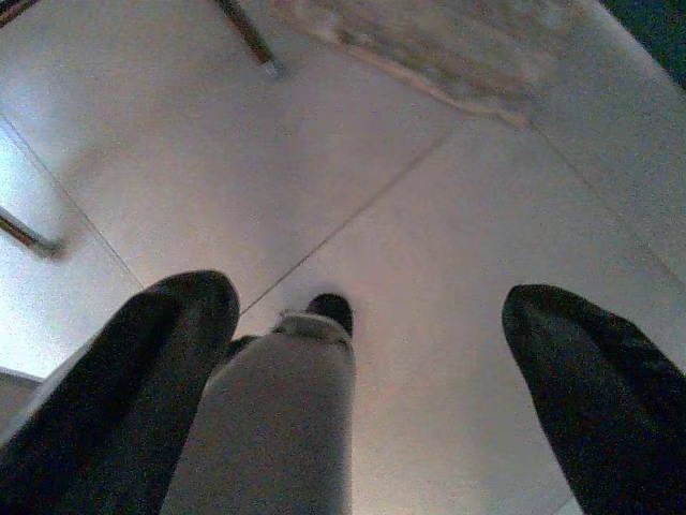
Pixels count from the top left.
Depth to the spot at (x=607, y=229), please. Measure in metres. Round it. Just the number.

0.62

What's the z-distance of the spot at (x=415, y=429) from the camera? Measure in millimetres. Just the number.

606

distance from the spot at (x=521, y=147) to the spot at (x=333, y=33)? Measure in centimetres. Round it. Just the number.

32

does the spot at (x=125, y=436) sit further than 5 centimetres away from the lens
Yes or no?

yes

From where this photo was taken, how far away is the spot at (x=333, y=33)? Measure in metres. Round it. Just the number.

0.63

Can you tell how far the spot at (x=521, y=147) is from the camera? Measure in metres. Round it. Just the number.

0.62

